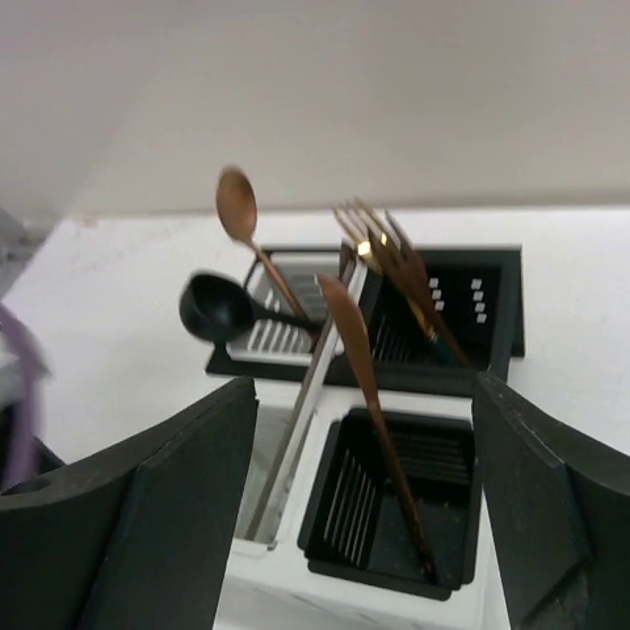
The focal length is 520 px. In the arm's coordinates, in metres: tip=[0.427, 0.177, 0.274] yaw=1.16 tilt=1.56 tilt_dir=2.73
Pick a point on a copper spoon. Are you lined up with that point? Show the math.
Copper spoon: pixel (235, 193)
Spot straight below the gripper: (469, 584)
Error right in the picture ≈ -0.115 m
Error up in the picture ≈ 0.215 m
Picture right, in the arm's axes = (cos(yaw), sin(yaw)) = (cos(1.16), sin(1.16)) = (0.399, 0.917)
Picture up, in the arm's axes = (-sin(yaw), cos(yaw)) = (-0.917, 0.399)
Move = error right × picture right + error up × picture up = -0.115 × (0.399, 0.917) + 0.215 × (-0.917, 0.399) = (-0.243, -0.020) m
New position = tip + move = (0.427, 0.177) + (-0.243, -0.020) = (0.184, 0.157) m
Length of the move = √((-0.243)² + (-0.020)²) = 0.244 m
Lined up (within 0.02 m)? 0.244 ≥ 0.02, so no
